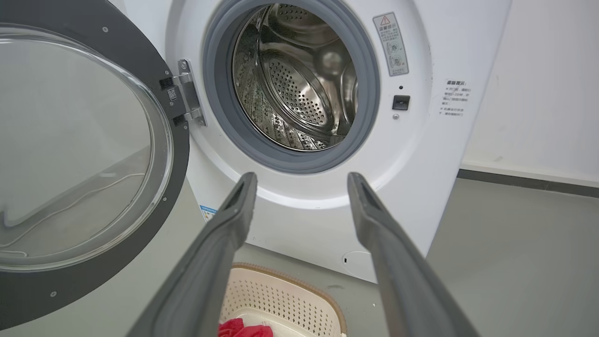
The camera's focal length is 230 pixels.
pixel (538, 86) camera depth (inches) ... 27.2
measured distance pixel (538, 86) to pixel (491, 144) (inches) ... 8.9
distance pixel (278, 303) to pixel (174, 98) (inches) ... 19.4
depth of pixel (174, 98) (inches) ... 18.1
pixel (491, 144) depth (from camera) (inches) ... 32.8
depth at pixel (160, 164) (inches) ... 18.8
